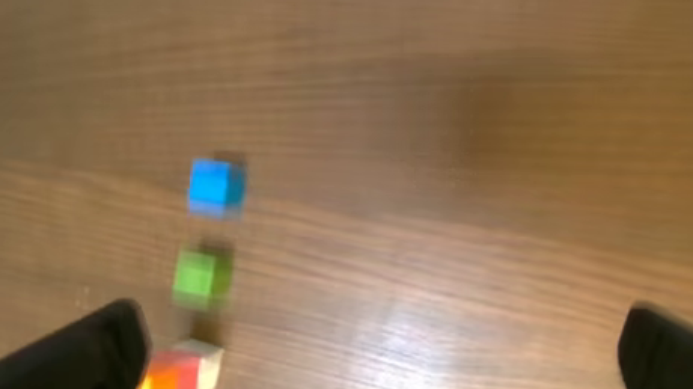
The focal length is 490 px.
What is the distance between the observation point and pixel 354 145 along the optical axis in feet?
1.13

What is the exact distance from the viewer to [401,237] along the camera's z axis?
329mm

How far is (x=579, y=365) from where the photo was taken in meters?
0.29

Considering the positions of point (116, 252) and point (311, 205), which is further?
point (116, 252)

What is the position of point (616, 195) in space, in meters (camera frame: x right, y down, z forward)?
(0.170, 0.001, 0.298)

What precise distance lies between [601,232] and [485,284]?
7.9 centimetres

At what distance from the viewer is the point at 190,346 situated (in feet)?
1.13

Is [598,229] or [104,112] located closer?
[598,229]

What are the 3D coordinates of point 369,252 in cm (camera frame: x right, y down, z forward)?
(1.6, 3.9, 33.3)

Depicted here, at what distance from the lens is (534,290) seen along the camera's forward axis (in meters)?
0.30

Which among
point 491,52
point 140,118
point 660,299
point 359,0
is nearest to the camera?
point 660,299

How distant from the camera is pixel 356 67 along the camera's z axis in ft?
1.16

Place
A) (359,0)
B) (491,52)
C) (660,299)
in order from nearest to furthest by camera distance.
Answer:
(660,299), (491,52), (359,0)

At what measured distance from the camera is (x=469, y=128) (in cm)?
32.7

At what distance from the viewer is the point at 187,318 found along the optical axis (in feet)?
1.17

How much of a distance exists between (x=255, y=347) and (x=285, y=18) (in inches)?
9.36

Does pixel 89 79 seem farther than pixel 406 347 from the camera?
Yes

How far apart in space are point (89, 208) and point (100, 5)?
169 millimetres

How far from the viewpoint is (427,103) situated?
13.25 inches

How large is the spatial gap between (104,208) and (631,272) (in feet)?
1.22

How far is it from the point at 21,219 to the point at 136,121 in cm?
12.1

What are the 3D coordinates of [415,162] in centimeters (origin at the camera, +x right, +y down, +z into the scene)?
(4.7, -2.2, 33.3)

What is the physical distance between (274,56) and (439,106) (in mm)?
129
